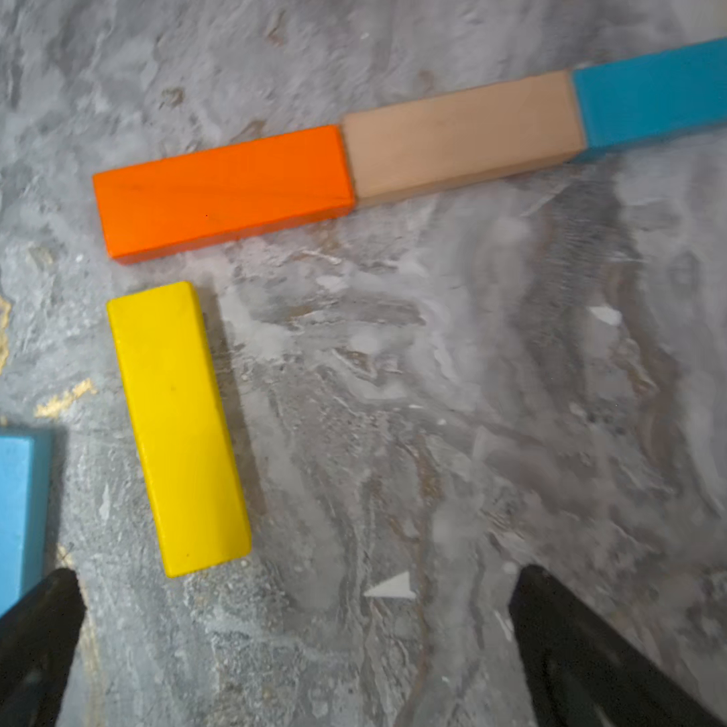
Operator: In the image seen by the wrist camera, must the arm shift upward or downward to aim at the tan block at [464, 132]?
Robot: Up.
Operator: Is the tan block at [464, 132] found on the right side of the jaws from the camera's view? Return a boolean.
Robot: True
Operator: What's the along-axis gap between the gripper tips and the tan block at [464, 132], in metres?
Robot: 0.116m.
